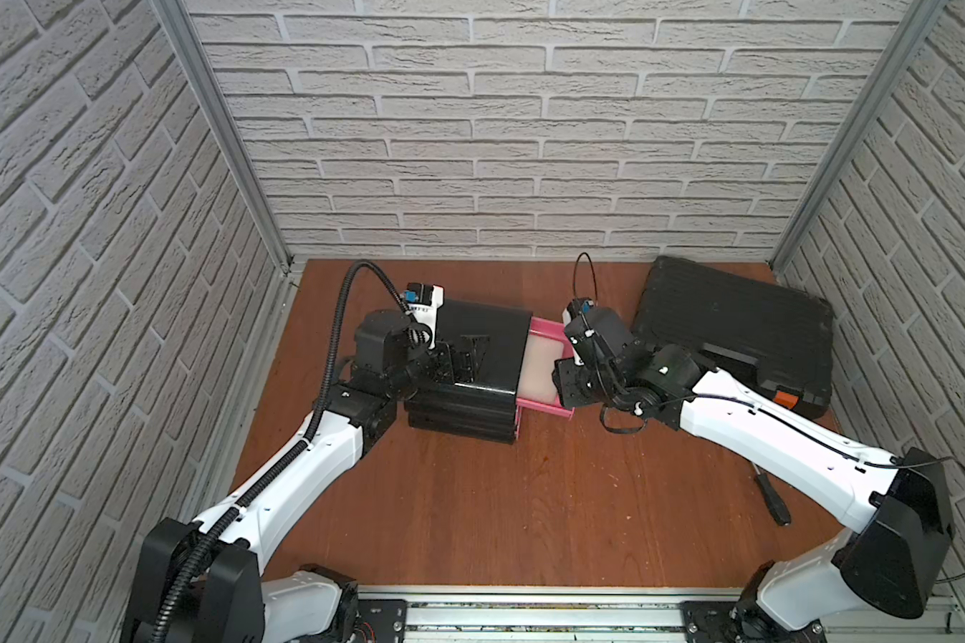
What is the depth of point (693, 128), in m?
1.021
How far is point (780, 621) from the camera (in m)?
0.630
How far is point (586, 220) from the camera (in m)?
1.193
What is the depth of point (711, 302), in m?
1.061
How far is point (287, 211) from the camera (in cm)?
117.2
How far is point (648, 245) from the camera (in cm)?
125.0
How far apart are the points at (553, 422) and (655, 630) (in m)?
0.358
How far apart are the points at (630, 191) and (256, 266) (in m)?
0.846
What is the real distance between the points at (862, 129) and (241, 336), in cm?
128.9
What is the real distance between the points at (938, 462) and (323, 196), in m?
1.112
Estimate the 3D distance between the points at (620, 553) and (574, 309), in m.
0.413
